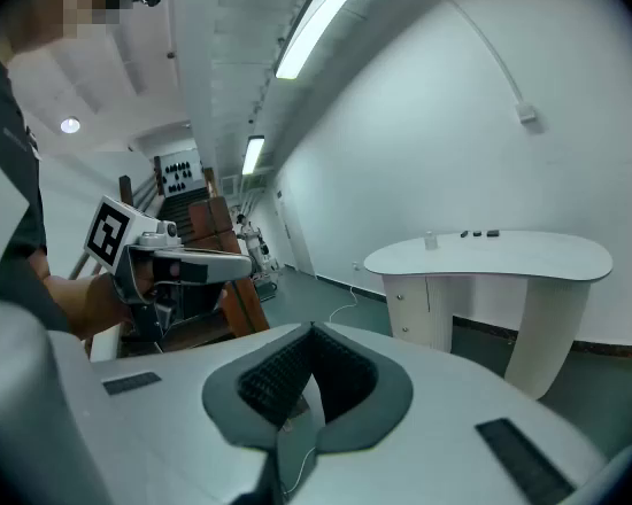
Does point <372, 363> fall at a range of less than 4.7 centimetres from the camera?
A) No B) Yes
A
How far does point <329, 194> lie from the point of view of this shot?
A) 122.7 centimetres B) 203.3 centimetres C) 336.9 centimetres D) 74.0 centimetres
B
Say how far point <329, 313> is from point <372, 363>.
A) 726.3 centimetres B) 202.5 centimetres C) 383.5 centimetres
B
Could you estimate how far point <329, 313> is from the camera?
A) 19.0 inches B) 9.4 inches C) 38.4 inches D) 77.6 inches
D
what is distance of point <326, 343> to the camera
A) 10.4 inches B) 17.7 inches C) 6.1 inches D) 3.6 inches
D
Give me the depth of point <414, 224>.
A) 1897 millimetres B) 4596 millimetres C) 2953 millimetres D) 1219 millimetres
D
